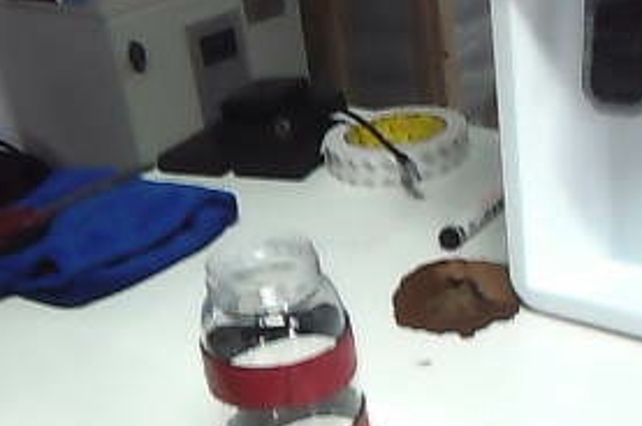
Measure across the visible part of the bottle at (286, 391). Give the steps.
Real span ≈ 5.3 cm
Edges: (223, 404), (352, 378)
Apparent span = √((352 - 223)² + (404 - 378)²) = 132 px
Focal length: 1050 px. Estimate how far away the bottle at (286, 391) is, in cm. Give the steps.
Depth = focal length × real span / apparent span = 1050 × 5.3 / 132 = 42.2 cm
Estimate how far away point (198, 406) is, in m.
0.570
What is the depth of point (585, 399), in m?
0.521
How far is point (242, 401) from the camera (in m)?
0.416
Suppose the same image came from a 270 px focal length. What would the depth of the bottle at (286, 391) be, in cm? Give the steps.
Depth = focal length × real span / apparent span = 270 × 5.3 / 132 = 10.8 cm
